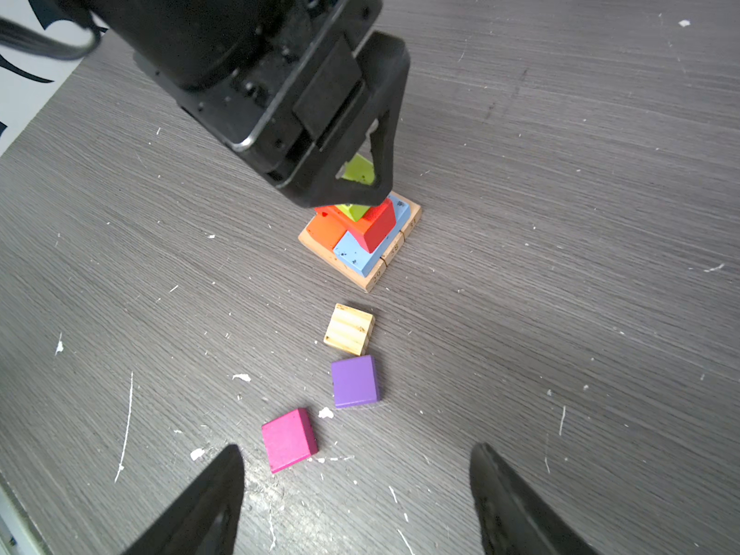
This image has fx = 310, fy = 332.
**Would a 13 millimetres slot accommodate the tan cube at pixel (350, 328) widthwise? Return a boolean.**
false

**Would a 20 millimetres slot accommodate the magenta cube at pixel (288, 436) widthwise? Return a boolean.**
false

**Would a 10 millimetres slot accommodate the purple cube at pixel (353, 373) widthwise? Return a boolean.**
false

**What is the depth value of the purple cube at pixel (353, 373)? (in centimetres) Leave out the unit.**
21.6

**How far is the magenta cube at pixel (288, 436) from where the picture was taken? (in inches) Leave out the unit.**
8.3

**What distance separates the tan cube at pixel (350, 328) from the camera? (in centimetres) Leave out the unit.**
22.8

